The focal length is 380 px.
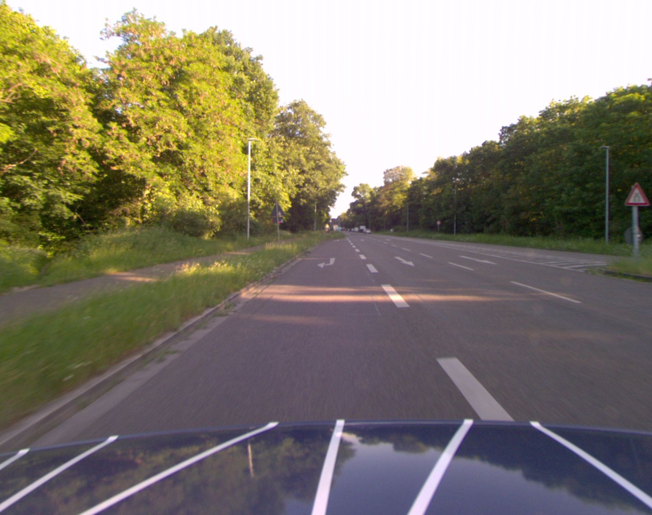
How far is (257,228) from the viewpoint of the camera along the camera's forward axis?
35.2 meters

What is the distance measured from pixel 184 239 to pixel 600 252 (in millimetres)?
26439

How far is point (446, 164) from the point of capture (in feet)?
235

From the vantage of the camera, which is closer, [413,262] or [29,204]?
[413,262]

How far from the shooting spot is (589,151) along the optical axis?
34.5 metres

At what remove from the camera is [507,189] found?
5325cm

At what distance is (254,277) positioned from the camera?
35.0ft

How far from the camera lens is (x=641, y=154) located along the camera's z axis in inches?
1270

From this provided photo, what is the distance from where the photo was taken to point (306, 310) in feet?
26.3

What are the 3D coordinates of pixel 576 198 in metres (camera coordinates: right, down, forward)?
(22.72, -5.33, 32.99)

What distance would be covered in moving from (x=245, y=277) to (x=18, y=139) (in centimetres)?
1837

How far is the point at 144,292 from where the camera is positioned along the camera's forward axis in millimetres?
6936

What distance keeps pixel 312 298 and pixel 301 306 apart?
3.03ft

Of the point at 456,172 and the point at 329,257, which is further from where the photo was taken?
the point at 456,172

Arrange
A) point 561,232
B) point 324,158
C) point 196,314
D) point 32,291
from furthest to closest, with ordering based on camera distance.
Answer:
point 324,158 > point 561,232 > point 32,291 > point 196,314

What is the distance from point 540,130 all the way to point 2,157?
2279 inches

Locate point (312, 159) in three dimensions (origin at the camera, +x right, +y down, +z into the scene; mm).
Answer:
(-1687, -13210, 50075)

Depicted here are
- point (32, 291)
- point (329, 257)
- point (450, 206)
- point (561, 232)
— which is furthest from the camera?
point (450, 206)

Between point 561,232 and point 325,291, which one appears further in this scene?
point 561,232

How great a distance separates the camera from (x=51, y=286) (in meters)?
9.94

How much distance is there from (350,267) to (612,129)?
104ft

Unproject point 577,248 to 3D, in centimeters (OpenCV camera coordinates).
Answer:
(1897, -70, 2766)

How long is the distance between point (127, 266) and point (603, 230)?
123 ft
